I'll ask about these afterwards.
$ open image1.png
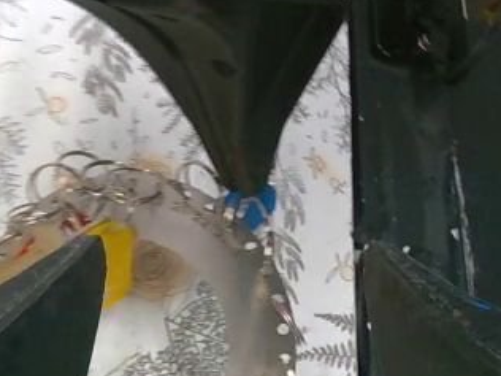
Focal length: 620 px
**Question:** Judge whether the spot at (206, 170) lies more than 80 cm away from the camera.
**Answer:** No.

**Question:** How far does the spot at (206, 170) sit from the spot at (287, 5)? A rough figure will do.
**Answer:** Around 16 cm.

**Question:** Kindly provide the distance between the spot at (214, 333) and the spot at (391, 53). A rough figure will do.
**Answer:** Around 21 cm.

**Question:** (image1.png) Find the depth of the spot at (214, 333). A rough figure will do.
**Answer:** Around 30 cm.

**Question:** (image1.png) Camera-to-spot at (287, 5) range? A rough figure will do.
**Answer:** Around 19 cm.

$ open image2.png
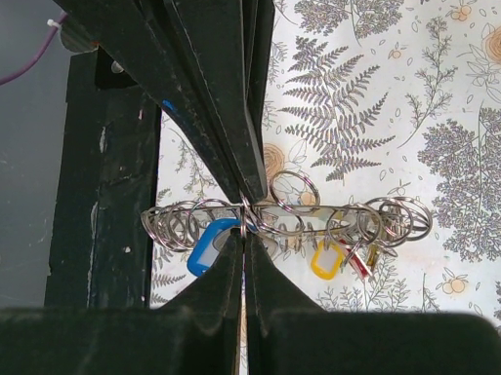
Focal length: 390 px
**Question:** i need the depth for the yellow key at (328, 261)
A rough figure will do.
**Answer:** Around 33 cm.

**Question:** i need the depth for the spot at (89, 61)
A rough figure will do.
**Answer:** Around 46 cm.

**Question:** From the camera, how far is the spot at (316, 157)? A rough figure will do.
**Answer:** Around 36 cm.

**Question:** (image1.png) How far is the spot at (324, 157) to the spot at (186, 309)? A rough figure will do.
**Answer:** Around 12 cm.

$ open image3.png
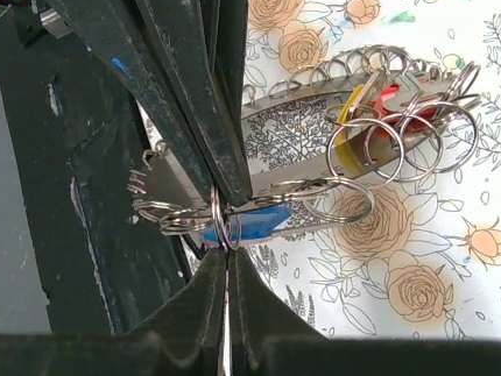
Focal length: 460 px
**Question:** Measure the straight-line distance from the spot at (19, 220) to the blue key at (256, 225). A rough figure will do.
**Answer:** Around 27 cm.

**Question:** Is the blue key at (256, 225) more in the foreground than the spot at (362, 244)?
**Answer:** Yes.

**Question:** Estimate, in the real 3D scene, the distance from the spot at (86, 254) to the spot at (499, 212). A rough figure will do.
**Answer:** Around 25 cm.

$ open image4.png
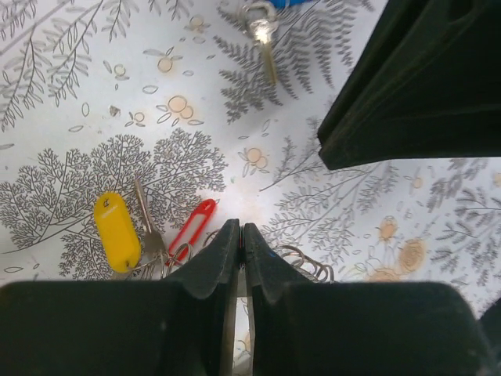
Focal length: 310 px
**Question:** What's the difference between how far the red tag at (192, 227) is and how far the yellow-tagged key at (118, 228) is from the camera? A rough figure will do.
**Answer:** Around 3 cm.

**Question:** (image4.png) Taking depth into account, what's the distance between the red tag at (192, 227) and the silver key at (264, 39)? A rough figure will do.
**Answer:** Around 13 cm.

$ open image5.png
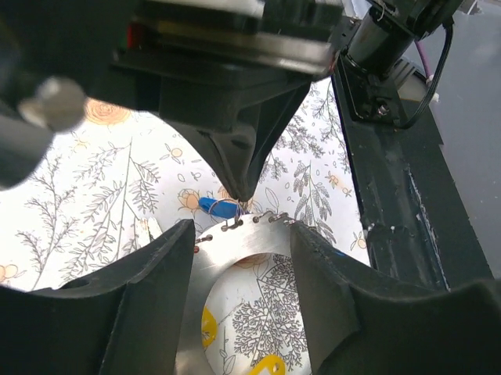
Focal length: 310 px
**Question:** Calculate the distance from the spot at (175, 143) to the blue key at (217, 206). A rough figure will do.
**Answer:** Around 7 cm.

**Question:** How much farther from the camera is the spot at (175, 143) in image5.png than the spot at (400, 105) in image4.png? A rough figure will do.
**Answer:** 16 cm.

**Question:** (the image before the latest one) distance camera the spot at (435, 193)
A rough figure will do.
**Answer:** Around 27 cm.

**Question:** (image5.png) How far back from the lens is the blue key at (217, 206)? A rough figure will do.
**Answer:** Around 24 cm.

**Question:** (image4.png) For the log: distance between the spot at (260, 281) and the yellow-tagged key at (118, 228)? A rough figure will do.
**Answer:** Around 12 cm.

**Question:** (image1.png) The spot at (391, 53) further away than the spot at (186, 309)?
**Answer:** Yes.

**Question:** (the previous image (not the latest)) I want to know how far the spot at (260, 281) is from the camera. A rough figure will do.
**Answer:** Around 8 cm.

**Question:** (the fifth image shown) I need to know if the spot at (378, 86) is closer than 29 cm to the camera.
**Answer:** No.

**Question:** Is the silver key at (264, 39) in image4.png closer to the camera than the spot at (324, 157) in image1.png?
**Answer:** Yes.

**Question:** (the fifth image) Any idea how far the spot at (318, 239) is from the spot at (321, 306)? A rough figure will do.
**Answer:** Around 3 cm.

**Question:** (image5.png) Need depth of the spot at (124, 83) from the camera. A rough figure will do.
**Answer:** Around 8 cm.

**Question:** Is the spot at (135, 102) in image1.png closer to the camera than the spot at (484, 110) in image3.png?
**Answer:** No.

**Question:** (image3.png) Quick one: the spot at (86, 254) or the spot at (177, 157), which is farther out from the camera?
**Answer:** The spot at (86, 254).

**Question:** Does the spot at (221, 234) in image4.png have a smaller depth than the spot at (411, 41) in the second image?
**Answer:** Yes.

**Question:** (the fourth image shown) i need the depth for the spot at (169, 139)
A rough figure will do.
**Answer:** Around 19 cm.

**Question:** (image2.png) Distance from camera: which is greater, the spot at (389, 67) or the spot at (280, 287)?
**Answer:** The spot at (389, 67).

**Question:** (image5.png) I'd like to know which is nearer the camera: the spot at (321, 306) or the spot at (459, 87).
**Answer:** The spot at (321, 306).

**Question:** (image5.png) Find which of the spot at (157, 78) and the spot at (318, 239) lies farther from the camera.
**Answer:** The spot at (318, 239).

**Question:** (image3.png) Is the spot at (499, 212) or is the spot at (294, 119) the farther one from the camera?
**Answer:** The spot at (294, 119).

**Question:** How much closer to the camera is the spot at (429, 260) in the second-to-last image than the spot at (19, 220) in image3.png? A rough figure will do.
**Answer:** 8 cm.

